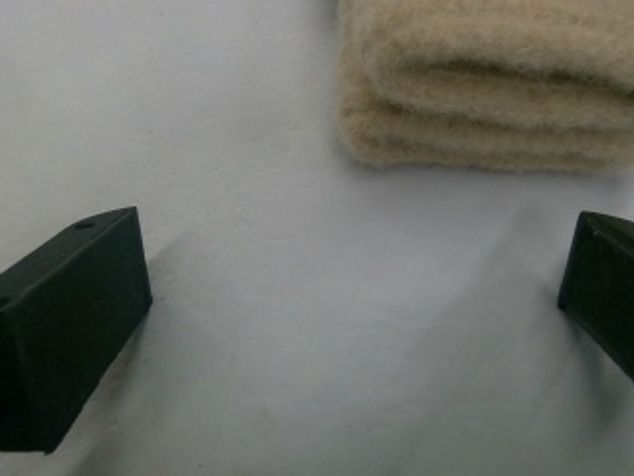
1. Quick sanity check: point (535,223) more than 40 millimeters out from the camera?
Yep
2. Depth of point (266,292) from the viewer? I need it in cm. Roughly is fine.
10 centimeters
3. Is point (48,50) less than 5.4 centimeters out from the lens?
Nope
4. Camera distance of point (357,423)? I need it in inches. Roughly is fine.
3 inches
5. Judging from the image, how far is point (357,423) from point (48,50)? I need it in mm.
134 millimeters
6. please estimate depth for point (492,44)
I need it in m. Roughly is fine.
0.08 meters
